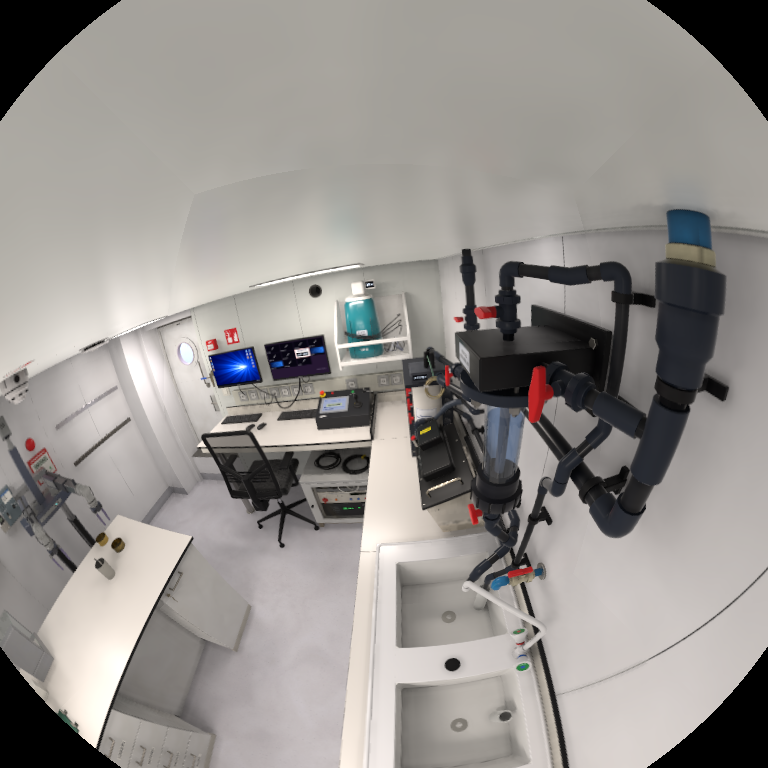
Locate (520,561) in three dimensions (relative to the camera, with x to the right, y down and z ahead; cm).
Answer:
(46.9, 61.0, 74.9)

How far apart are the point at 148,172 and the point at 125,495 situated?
12.007 ft

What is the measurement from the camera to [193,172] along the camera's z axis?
0.261 feet

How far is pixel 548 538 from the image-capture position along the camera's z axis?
2.060 feet

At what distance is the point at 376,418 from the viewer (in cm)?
225.5

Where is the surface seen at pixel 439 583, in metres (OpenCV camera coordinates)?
(0.271, 0.975, 1.111)

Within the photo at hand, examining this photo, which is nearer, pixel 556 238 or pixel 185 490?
pixel 556 238

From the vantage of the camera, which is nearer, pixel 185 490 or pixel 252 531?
pixel 252 531

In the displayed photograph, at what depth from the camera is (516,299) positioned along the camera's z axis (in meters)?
0.44

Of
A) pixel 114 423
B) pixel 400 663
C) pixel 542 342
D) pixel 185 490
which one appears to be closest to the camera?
pixel 542 342

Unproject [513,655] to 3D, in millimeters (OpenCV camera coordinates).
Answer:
(433, 907, 546)

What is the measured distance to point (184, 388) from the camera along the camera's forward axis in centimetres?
279.2

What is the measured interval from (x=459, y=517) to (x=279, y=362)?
183.1 centimetres

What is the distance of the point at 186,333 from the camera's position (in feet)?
8.29

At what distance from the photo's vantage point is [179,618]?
3.000ft

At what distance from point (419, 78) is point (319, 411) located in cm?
221.8

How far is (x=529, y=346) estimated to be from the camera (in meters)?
0.45

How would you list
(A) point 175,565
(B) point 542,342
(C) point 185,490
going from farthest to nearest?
(C) point 185,490 > (A) point 175,565 > (B) point 542,342

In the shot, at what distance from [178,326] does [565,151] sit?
3.42 metres

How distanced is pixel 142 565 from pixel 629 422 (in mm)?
2037

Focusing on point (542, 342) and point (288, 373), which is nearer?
point (542, 342)

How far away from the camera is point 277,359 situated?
2.24 m

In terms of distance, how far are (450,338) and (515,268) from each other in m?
1.65
